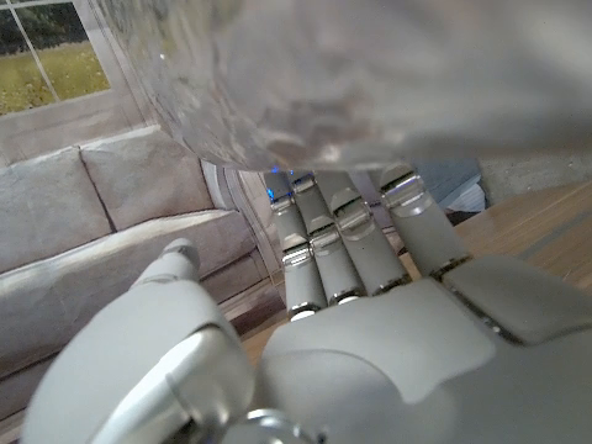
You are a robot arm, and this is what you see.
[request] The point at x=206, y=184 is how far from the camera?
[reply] About 0.51 meters.
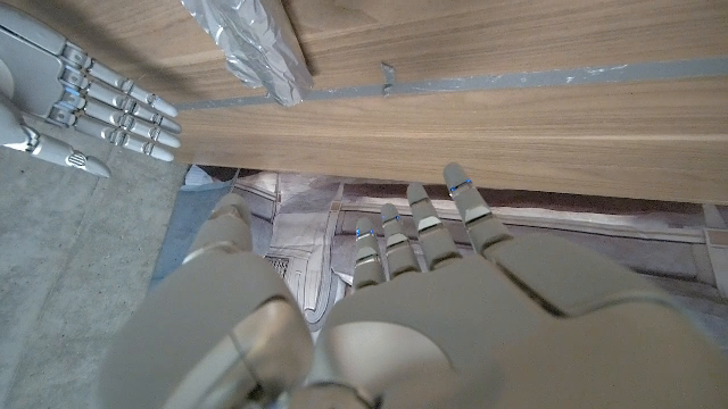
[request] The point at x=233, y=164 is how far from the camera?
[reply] About 0.70 meters.
